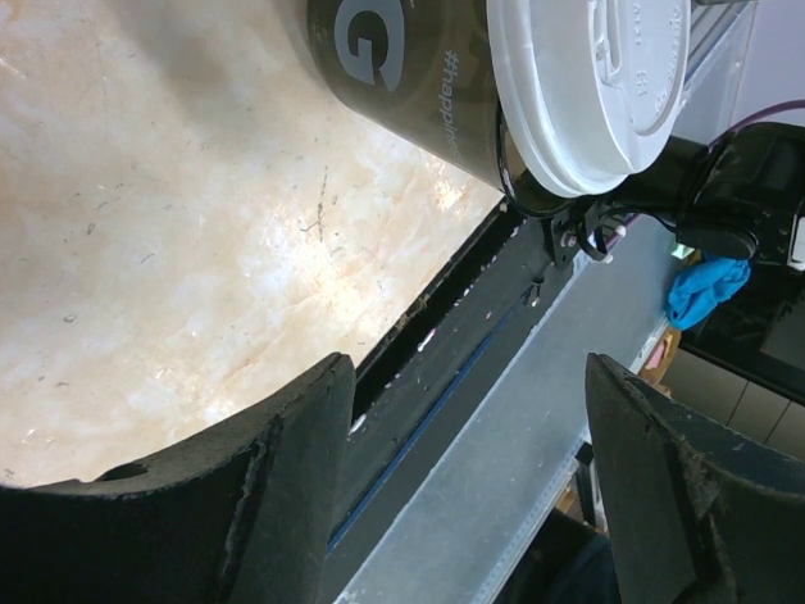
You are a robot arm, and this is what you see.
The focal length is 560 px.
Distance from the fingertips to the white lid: 8.4cm.
